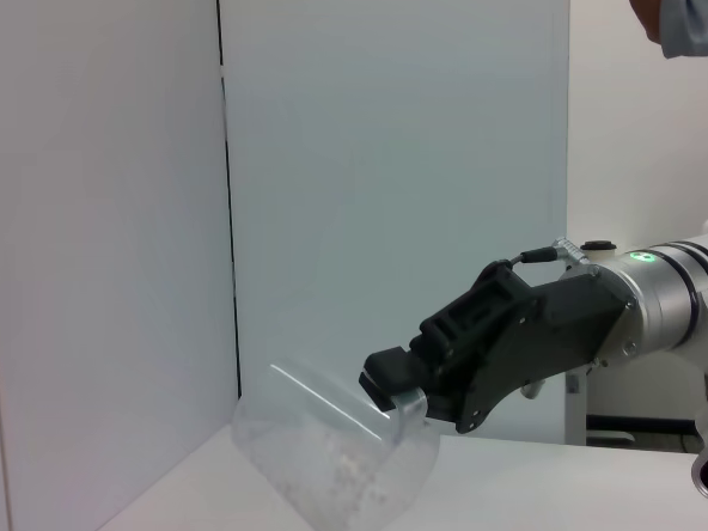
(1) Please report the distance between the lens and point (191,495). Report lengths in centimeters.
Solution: 72.9 cm.
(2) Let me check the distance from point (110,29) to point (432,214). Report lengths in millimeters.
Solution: 398 mm.
